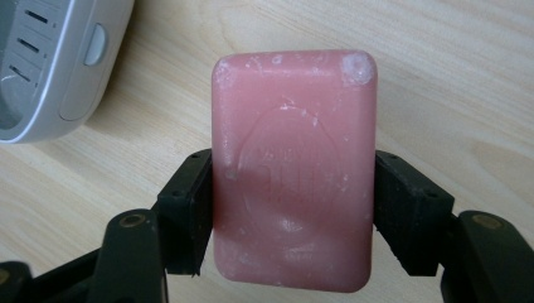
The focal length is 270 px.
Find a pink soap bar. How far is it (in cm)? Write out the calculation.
Position in the image: (295, 97)
Edge pixels: (294, 52), (294, 287)
Size in pixels = 287 − 52 = 235 px
True size ≈ 7.1 cm
Distance = focal length × true size ÷ size in pixels = 270 × 7.1 ÷ 235 = 8.2 cm
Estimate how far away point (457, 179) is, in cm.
14.4
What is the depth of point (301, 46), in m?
0.154
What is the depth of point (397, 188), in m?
0.078
